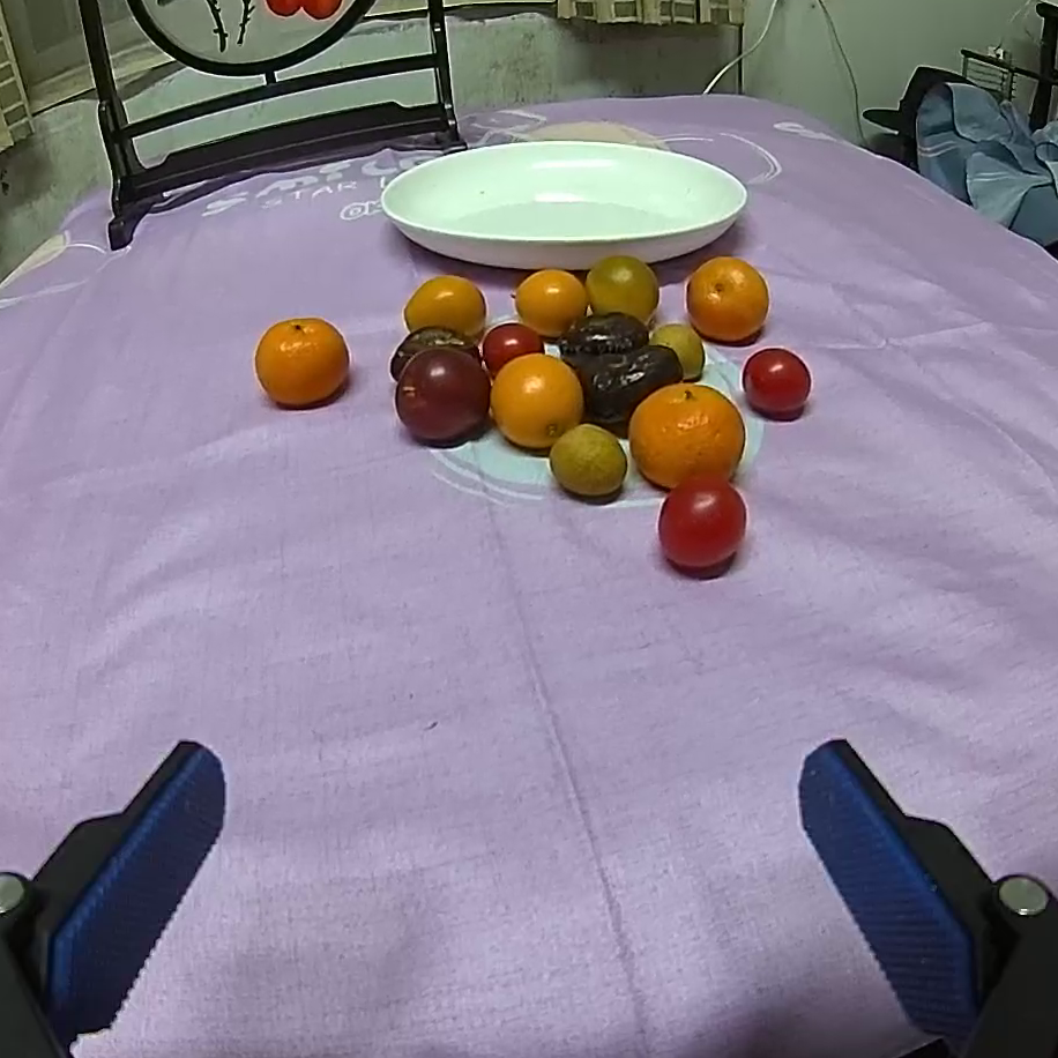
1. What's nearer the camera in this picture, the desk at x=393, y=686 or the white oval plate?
desk
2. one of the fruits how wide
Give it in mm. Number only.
36
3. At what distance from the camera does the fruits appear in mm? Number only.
276
